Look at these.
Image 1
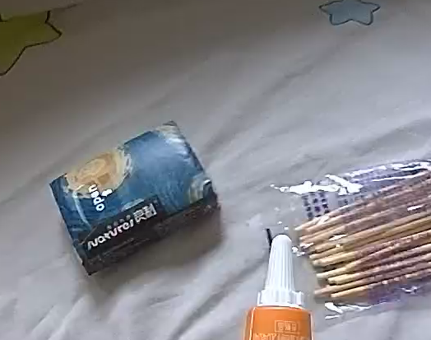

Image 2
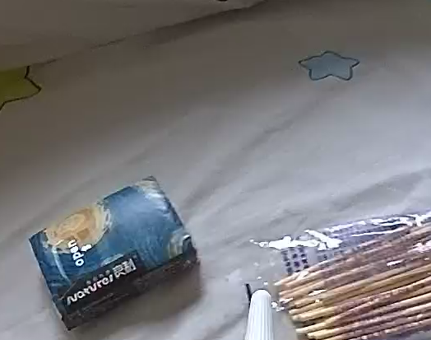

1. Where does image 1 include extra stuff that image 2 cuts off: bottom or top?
bottom
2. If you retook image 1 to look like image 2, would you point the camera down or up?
up
